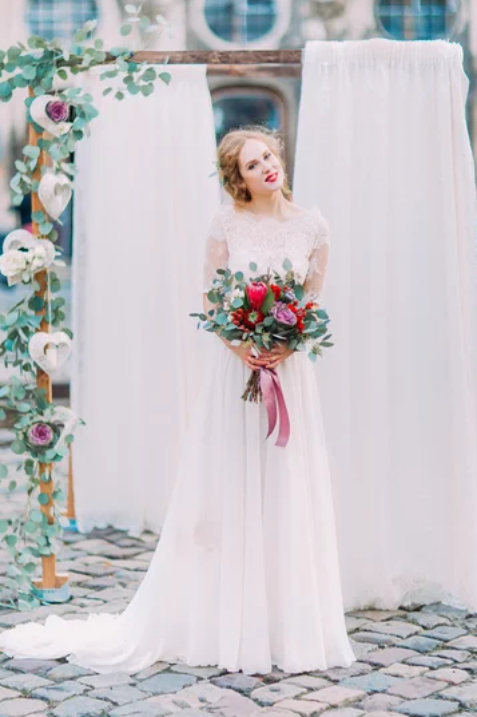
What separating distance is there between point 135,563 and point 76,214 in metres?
1.94

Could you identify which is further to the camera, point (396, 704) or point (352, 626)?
point (352, 626)

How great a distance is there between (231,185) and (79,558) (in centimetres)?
239

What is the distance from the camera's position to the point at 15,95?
671 inches

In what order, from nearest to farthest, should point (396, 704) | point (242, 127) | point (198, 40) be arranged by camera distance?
point (396, 704)
point (242, 127)
point (198, 40)

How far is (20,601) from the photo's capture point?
5.40 metres

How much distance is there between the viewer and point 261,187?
4.67 metres

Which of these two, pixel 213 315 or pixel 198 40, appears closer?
pixel 213 315

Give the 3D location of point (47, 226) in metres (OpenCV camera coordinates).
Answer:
(-0.81, -0.56, 5.47)

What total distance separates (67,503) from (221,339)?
2.82 meters

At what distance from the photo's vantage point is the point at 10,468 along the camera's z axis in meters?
8.64

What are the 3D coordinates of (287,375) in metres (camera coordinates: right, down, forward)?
(0.18, 0.06, 4.67)

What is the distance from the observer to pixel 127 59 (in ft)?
18.4

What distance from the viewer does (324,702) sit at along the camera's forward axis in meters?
4.18

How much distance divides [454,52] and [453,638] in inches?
96.2

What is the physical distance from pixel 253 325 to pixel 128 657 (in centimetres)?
127

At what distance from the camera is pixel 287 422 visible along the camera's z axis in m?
4.52

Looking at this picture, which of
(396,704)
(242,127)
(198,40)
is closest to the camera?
(396,704)

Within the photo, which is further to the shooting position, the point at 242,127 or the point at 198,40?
the point at 198,40

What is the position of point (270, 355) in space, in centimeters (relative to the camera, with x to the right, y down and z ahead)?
(11, -1, 456)

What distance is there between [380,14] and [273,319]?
14.3m

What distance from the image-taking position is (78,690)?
4.32 m

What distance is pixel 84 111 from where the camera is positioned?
5411 mm
